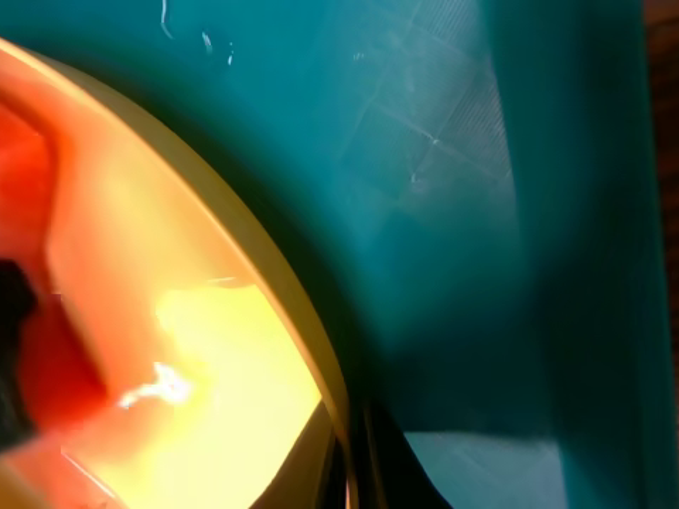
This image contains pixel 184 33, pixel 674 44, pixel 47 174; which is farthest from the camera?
pixel 47 174

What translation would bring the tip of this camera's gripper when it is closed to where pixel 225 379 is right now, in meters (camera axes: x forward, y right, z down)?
(0.017, -0.030, -0.004)

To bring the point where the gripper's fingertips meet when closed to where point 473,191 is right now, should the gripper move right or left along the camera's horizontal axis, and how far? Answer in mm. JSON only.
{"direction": "right", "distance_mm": 21}

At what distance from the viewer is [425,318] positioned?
9.0 cm

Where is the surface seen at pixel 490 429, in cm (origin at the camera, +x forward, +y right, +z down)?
(9.2, 3.0, 3.5)

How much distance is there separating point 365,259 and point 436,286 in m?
0.015

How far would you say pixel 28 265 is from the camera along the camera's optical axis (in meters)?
0.120

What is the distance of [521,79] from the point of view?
69 mm

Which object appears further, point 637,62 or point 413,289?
point 413,289

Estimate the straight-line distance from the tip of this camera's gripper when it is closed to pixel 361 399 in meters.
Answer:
0.006

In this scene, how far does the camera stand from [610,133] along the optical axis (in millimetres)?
67

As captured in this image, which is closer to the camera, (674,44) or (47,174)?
(674,44)

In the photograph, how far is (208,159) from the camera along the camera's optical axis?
96mm

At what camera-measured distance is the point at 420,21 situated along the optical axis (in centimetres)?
7.1

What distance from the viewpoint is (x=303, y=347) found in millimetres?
90

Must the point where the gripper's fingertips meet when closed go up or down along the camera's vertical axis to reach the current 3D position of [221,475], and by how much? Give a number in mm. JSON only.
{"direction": "down", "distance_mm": 24}

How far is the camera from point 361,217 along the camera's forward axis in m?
0.088

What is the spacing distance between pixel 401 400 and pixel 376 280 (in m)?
0.027

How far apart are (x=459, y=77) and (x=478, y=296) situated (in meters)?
0.039

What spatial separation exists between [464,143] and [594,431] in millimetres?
59

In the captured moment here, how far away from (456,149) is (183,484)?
0.384 ft

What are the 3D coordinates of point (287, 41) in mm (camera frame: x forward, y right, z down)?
(81, -9, -38)

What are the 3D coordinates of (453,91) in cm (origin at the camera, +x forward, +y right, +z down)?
(7.3, 1.8, -2.6)

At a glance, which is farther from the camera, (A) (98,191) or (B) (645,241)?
(A) (98,191)

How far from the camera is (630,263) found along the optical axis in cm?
7.2

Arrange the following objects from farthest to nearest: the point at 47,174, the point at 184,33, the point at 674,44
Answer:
the point at 47,174 → the point at 184,33 → the point at 674,44
